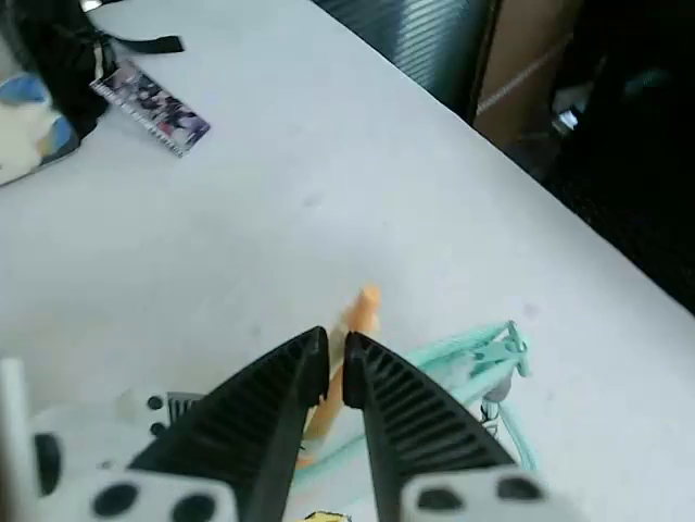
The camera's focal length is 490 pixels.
Looking through the camera, pixel column 483, row 258 is about 45.4 centimeters away.
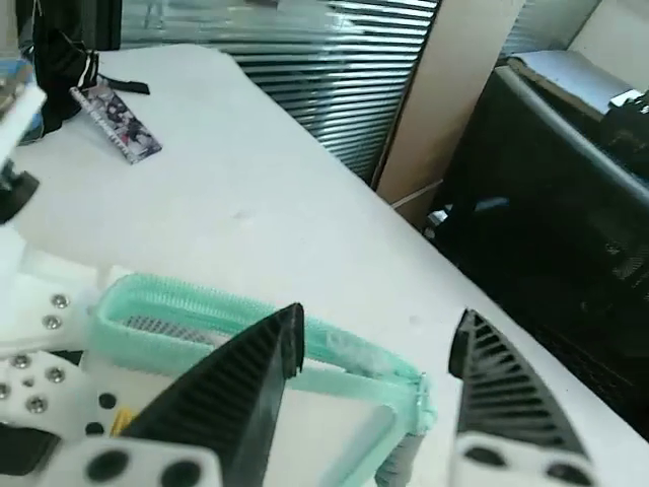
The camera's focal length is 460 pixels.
Looking through the camera, pixel column 488, row 37 is about 120.7 centimeters away.
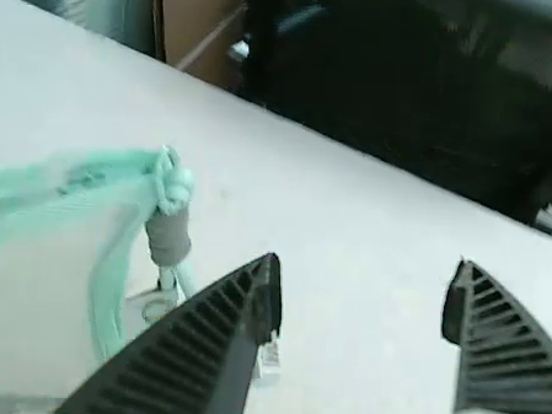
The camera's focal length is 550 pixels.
Looking through the camera, pixel column 375, row 350 is about 37.7 centimeters away.
